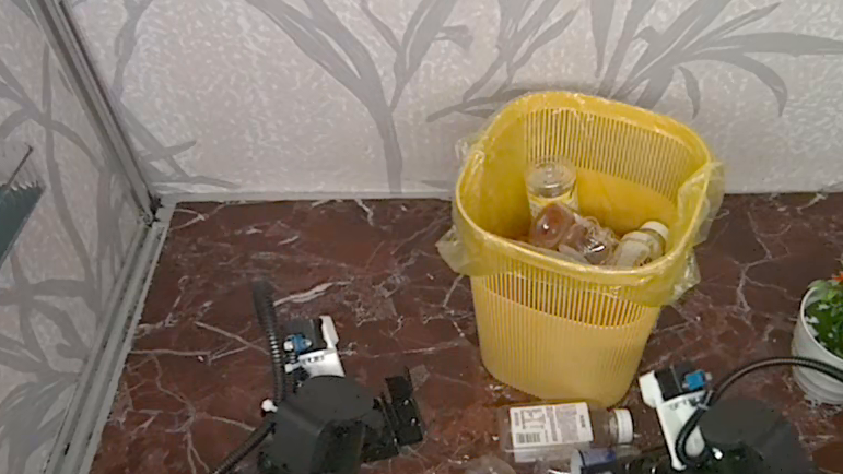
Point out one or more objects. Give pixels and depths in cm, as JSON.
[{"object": "orange white milk tea bottle", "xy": [640, 248], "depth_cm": 92.9}, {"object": "yellow slatted waste bin", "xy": [558, 324], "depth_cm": 84.3}, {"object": "yellow plastic bin liner", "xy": [600, 187], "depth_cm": 99.9}]
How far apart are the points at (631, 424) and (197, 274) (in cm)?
64.1
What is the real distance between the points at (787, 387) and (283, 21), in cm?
79.7
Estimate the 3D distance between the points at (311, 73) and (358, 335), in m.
0.364
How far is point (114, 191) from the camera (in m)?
1.195
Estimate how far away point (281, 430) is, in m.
0.586
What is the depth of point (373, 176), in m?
1.244
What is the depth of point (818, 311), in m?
0.994
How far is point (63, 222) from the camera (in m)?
1.064
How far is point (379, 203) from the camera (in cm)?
123.0
